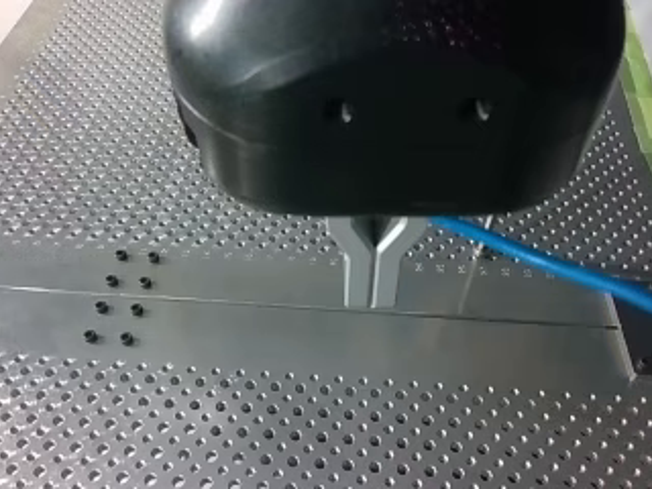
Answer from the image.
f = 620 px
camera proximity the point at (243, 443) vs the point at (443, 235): point at (243, 443)
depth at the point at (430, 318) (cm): 53.7
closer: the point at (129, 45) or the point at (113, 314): point at (113, 314)
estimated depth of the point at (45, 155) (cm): 67.0
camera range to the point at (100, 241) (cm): 58.9
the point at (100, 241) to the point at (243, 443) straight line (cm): 25.2
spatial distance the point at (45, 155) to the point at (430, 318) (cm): 44.4
